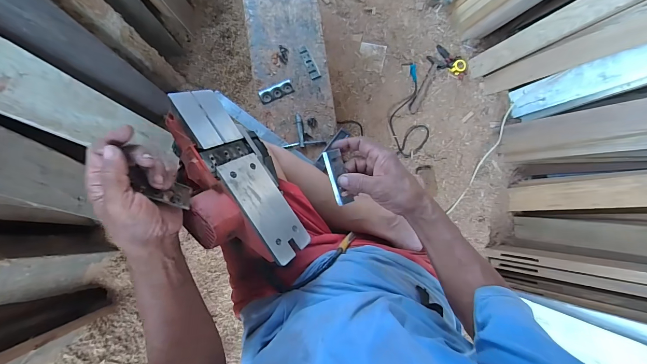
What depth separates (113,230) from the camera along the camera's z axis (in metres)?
0.302

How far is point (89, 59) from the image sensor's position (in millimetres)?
729

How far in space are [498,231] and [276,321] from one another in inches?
48.04

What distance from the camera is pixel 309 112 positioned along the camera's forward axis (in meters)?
0.676

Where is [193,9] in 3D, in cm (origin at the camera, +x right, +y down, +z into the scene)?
(-50.9, -67.7, 115.8)

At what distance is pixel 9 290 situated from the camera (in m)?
0.633

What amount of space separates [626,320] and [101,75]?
5.685 ft

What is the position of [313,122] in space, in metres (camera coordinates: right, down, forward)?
(-0.023, -0.135, 0.673)

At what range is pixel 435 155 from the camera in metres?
1.324

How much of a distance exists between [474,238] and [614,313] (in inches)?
19.01

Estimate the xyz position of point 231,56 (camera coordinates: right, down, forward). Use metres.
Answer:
(-0.356, -0.486, 1.148)

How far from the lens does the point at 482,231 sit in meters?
1.306

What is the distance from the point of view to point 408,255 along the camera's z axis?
588 millimetres

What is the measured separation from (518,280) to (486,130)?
0.667m

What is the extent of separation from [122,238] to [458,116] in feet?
4.551

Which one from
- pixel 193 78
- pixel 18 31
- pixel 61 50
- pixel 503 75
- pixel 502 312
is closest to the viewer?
pixel 502 312

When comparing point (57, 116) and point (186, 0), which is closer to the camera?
point (57, 116)

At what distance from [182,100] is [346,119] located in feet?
3.297

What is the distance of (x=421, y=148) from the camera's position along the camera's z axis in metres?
1.327

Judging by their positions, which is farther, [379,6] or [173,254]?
[379,6]

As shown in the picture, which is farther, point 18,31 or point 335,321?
point 18,31

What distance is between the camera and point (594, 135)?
1.132 m

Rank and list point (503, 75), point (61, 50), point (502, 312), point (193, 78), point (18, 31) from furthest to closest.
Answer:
point (503, 75) > point (193, 78) > point (61, 50) > point (18, 31) > point (502, 312)
